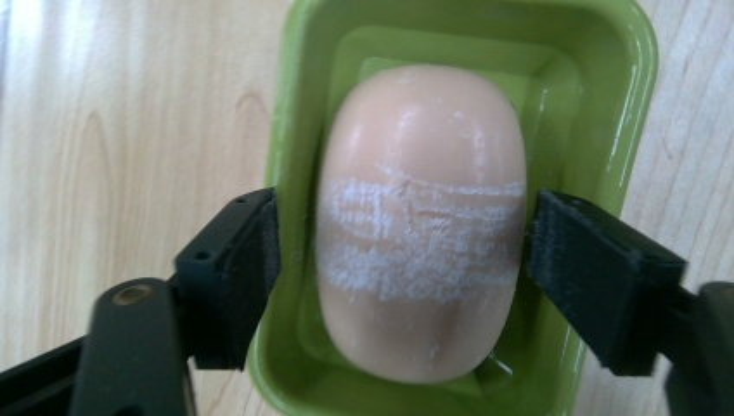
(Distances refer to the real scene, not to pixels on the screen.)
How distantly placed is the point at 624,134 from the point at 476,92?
0.038m

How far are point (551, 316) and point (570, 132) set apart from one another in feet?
0.167

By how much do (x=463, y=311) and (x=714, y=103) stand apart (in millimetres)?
107

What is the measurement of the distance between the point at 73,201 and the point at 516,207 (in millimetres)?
165

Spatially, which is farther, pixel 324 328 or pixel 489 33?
pixel 324 328

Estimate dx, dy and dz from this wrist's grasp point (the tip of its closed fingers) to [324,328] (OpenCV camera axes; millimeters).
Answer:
(-24, 39, 15)

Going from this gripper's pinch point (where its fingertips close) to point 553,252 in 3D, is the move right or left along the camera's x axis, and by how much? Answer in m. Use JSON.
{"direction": "right", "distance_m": 0.032}

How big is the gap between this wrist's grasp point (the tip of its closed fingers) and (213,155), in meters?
0.076

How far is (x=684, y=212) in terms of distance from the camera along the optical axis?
12.1cm

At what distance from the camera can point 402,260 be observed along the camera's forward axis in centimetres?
8.5

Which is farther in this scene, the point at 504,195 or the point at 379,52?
the point at 379,52

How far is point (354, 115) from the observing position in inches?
3.45

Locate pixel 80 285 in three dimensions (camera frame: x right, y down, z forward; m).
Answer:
(-0.119, 0.032, 0.154)

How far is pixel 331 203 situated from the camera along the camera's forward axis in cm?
8.9

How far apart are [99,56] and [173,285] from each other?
0.124 metres

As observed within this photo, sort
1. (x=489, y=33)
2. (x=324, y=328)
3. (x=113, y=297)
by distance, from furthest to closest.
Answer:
(x=324, y=328) → (x=489, y=33) → (x=113, y=297)

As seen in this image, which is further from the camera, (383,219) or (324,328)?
(324,328)

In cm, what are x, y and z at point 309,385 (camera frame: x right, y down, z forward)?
(-1.8, 5.4, 11.5)

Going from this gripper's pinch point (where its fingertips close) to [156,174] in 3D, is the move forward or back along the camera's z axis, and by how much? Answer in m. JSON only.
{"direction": "forward", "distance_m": 0.032}

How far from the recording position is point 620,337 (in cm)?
6.5

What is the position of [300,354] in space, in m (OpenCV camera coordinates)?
(-0.022, 0.047, 0.122)

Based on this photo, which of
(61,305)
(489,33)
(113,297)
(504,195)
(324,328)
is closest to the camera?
(113,297)

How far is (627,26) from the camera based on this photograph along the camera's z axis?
0.282 ft

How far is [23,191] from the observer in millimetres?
152

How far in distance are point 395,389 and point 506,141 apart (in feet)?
0.269

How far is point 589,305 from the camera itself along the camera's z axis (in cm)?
7.3

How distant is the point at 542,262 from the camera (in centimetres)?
8.7
